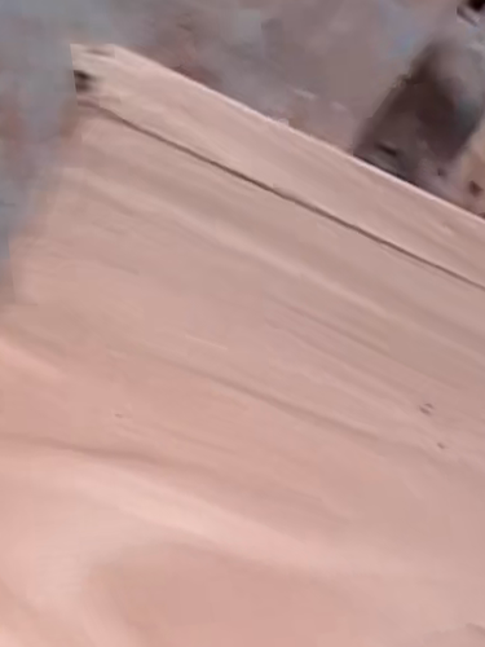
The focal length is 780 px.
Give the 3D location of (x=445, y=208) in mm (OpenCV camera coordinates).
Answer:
(105, -56, 412)

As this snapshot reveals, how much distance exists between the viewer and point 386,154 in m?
1.20

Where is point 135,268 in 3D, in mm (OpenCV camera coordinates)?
(-52, -24, 390)

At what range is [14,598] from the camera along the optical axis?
366 mm

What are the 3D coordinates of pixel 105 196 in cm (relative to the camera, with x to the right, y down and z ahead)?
(-6.6, -5.9, 39.0)

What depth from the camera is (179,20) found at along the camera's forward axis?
1217 mm

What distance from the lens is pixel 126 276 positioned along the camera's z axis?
1.273 feet

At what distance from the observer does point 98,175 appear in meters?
0.39

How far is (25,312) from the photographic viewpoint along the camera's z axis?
38.0cm

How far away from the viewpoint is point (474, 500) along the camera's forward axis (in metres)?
0.40

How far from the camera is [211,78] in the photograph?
1.23m

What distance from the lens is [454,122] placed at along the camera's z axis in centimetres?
128.7
